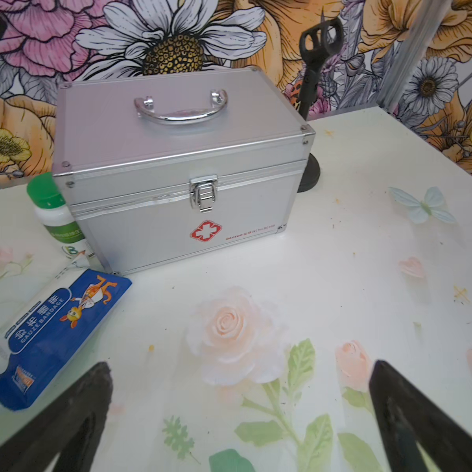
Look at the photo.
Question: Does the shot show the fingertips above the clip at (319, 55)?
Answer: No.

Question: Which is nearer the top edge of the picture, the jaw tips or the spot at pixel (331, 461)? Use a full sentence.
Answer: The jaw tips are closer to the top edge than the spot at pixel (331, 461).

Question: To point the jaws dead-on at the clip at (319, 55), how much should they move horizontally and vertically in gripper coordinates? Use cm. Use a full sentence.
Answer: In the gripper's own frame, pointing the fingers straight at the clip at (319, 55) calls for a shift of 9.8 cm right and 12.1 cm up.

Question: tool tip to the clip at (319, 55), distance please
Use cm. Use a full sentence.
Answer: Measured from the fingertips, the clip at (319, 55) is 37.3 cm away.

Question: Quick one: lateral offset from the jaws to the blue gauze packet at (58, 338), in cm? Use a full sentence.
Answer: Lining my fingers up with the blue gauze packet at (58, 338) takes a sideways move of 18.5 cm left.

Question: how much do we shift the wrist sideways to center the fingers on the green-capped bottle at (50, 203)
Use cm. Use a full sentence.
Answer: The sideways correction needed to align the end effector with the green-capped bottle at (50, 203) is 20.3 cm left.

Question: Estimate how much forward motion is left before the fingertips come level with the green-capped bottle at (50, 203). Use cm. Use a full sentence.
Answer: In the pointing direction, the distance still to close between the jaws and the green-capped bottle at (50, 203) is 19.7 cm.

